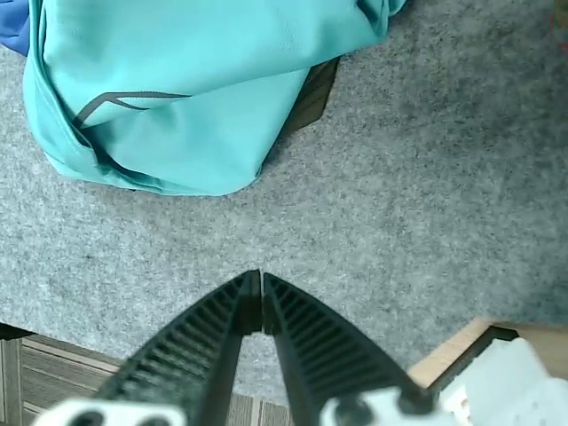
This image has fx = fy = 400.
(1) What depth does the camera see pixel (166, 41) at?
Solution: 7.2 inches
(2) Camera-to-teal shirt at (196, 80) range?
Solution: 7.4 inches
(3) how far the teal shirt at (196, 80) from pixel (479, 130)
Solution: 5.7 inches
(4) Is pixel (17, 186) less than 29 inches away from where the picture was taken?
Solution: yes
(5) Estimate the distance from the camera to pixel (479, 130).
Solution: 8.3 inches
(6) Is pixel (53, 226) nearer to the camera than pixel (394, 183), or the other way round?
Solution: pixel (394, 183)
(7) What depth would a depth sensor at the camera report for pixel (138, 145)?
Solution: 9.0 inches
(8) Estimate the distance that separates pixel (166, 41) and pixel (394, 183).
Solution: 5.5 inches
